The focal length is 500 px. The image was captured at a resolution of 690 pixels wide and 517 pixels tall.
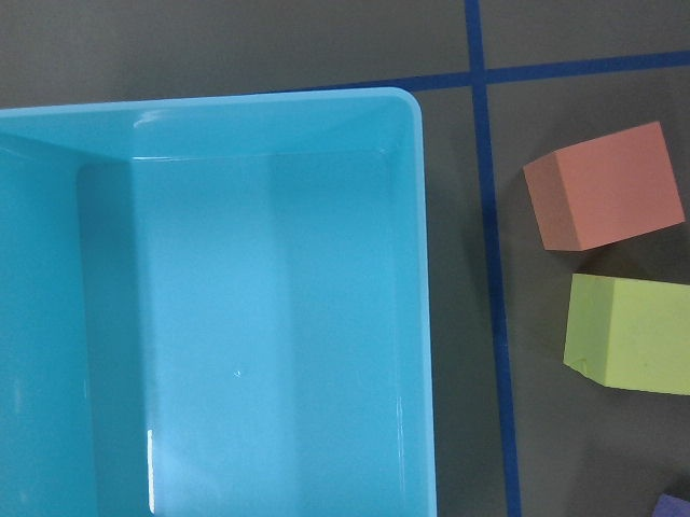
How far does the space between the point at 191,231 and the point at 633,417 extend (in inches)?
13.18

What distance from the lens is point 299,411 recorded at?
351 mm

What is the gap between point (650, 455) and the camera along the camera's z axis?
34.9 cm

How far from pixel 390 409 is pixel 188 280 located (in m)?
0.168

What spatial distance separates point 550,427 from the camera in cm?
35.1

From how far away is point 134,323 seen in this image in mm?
351

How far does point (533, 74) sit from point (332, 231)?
0.174 meters

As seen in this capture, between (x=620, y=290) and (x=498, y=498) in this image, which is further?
(x=498, y=498)

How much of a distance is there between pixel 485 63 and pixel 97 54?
26.9 cm

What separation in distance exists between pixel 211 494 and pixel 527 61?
37.4cm

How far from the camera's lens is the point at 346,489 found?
35.3 cm

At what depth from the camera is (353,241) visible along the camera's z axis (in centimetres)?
34.6

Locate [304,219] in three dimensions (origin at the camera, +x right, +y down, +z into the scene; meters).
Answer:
(-0.028, -0.029, 0.346)

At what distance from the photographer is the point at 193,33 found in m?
0.346

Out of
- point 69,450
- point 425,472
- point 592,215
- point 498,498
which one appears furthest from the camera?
point 498,498

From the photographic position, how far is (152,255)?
0.349 metres

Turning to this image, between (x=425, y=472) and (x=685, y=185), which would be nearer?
(x=425, y=472)

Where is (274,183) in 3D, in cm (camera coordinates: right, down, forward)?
(-4.9, -5.3, 34.6)

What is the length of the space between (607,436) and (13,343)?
38.9 cm

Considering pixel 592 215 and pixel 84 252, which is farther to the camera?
pixel 84 252

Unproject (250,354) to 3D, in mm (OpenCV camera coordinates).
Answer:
(-66, 66, 350)

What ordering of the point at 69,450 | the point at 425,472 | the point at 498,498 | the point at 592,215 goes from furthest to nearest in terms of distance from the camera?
1. the point at 498,498
2. the point at 69,450
3. the point at 592,215
4. the point at 425,472

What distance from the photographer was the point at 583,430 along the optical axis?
350mm
